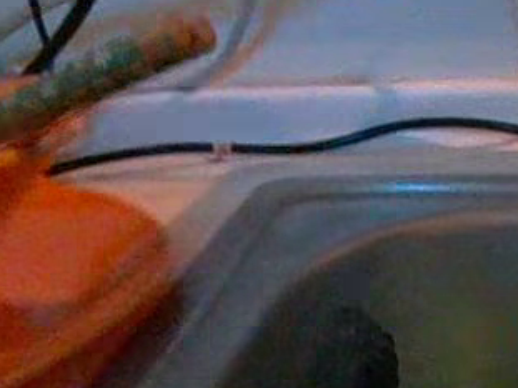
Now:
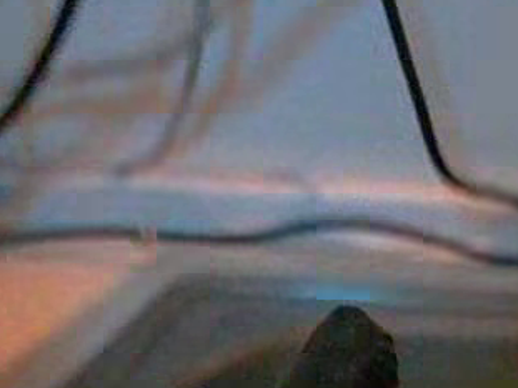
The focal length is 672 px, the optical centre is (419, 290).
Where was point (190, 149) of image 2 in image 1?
[257, 53]
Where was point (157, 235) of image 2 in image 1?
[231, 149]
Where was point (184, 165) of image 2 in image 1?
[251, 72]
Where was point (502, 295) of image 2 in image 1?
out of view
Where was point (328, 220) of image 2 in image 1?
[410, 120]
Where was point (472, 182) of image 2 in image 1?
out of view
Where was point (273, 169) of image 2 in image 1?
[346, 67]
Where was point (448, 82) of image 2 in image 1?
out of view
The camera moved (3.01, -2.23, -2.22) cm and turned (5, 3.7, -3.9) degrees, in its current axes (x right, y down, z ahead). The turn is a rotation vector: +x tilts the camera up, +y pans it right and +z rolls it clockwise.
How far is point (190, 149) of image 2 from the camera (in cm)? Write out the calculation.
In image 1: (257, 53)
Lens distortion: small
Corrected for the turn = (257, 53) rotated by (-5, -3.7, 3.9) degrees = (230, 102)
Shift in y = 102 - 149 = -47 px
Pixels from centre = 102 - 290 = -188 px
Depth = (focal length · move down - pixels from centre · move ahead) / shift = (672 · (-2.23) - (-188) · (-2.22)) / (-47) = (-1498.56 - 417.36) / (-47) = -1915.92 / (-47) = 40.8 cm
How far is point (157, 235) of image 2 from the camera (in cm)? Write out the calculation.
In image 1: (231, 149)
Lens distortion: small
Corrected for the turn = (231, 149) rotated by (-5, -3.7, 3.9) degrees = (195, 193)
Shift in y = 193 - 235 = -42 px
Pixels from centre = 193 - 290 = -97 px
Depth = (focal length · move down - pixels from centre · move ahead) / shift = (672 · (-2.23) - (-97) · (-2.22)) / (-42) = (-1498.56 - 215.34) / (-42) = -1713.9 / (-42) = 40.8 cm
